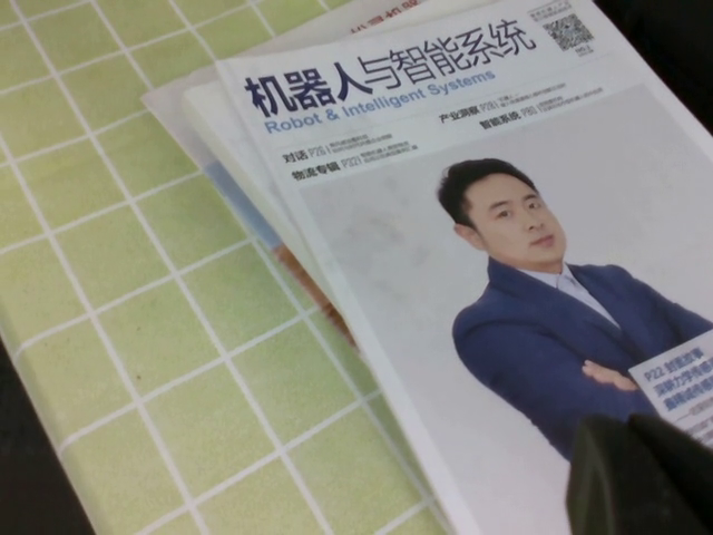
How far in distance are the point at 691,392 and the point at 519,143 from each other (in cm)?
13.9

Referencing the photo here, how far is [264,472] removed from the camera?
26.9 cm

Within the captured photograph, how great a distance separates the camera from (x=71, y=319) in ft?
0.960

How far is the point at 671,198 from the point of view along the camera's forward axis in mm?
329

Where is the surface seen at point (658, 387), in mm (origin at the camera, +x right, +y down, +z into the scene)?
(132, 47, 287)

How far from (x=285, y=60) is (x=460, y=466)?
21.4 cm

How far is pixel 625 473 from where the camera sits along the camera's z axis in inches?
3.64

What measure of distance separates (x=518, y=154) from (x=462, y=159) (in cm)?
2.9

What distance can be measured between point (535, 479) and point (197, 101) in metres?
0.224

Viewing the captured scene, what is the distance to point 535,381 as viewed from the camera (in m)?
0.279

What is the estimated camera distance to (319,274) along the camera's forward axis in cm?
29.3

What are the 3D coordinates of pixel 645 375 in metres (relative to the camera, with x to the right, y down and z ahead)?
(0.127, 0.043, 0.288)

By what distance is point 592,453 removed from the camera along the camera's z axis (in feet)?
0.340

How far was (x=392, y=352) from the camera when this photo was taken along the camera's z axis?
0.278 meters

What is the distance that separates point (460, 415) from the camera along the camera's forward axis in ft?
0.887

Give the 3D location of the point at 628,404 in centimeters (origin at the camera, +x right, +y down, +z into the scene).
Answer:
(11.6, 5.3, 28.1)

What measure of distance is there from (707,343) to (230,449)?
21.1cm

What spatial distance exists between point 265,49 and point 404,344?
7.74 inches
